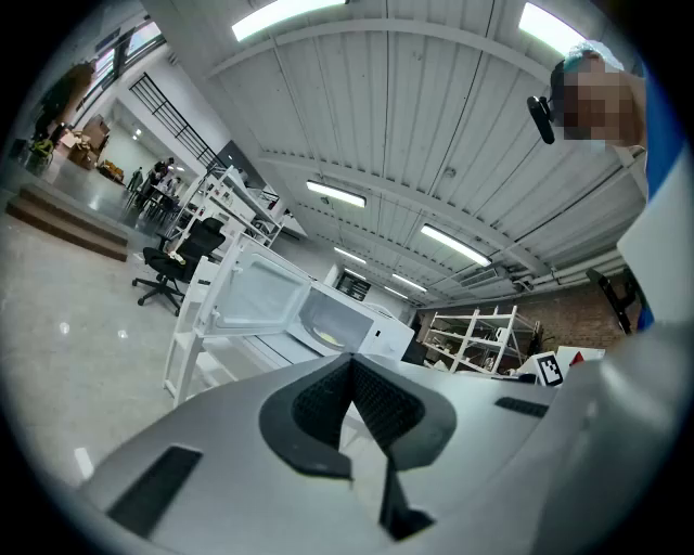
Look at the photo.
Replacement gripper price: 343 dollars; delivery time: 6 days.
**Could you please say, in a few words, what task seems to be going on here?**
Using an open microwave with a gripper

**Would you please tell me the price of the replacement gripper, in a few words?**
343 dollars

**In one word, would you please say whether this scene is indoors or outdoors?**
Indoors

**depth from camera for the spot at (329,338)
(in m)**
0.64

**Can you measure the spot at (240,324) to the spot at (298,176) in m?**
3.58

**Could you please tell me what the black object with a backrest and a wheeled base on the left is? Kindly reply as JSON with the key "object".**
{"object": "office chair"}

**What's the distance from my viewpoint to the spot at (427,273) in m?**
4.03

